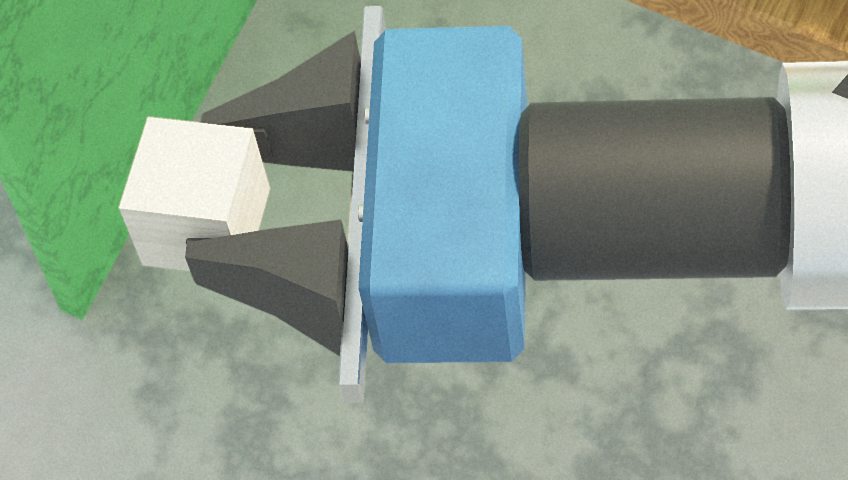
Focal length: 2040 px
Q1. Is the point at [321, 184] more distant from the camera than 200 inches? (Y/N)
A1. N

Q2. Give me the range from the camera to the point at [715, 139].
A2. 22.7 inches

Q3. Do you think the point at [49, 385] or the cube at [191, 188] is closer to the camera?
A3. the cube at [191, 188]

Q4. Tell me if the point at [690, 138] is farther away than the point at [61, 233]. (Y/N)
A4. N

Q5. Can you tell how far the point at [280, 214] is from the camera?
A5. 65.7 inches

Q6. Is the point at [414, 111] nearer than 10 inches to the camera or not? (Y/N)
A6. N

